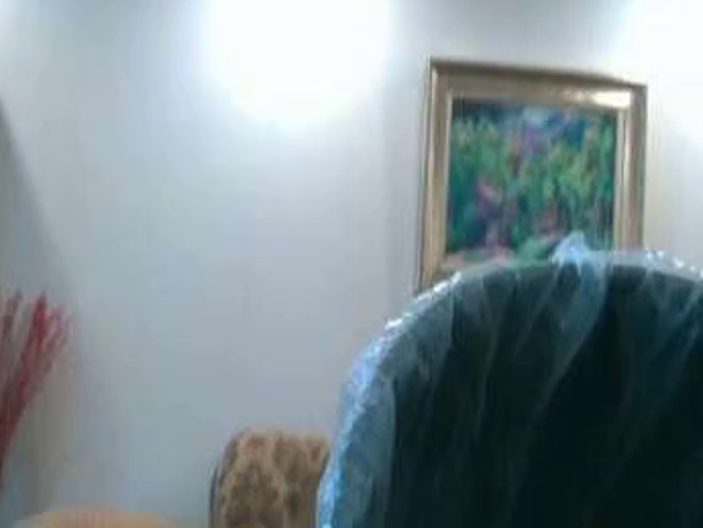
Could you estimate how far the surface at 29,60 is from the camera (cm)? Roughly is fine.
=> 246 centimetres
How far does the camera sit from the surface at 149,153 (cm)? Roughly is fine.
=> 243 centimetres
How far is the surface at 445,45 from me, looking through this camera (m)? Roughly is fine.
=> 2.53 metres
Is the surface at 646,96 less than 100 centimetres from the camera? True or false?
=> false
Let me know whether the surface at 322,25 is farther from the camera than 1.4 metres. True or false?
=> true
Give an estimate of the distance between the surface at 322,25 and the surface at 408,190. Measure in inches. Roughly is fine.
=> 22 inches
